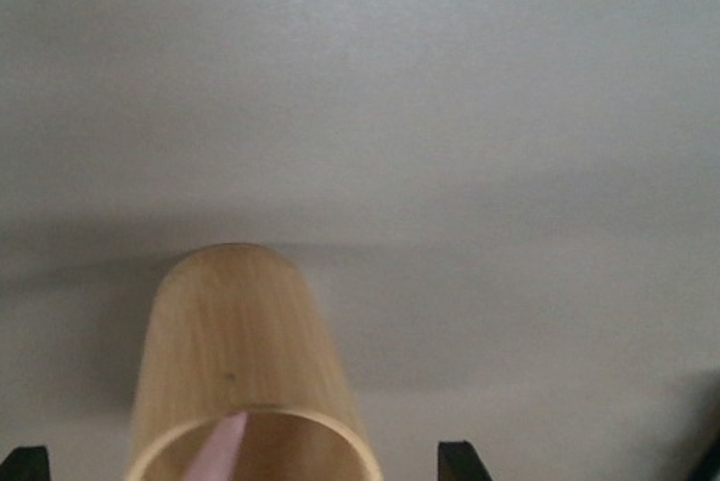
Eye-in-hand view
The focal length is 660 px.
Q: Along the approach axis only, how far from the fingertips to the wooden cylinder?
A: 7.7 cm
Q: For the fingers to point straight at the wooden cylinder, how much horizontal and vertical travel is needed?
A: Left 0.7 cm; up 0.5 cm
